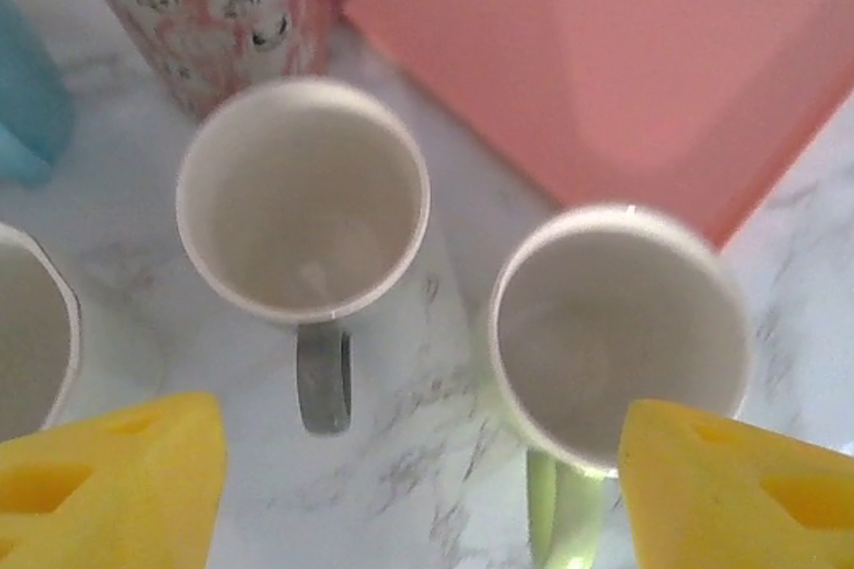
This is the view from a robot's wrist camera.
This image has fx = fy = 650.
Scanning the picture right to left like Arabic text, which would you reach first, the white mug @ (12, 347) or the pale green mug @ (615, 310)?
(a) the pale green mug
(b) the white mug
(a) the pale green mug

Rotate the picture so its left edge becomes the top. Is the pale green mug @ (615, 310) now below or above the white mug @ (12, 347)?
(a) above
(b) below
(b) below

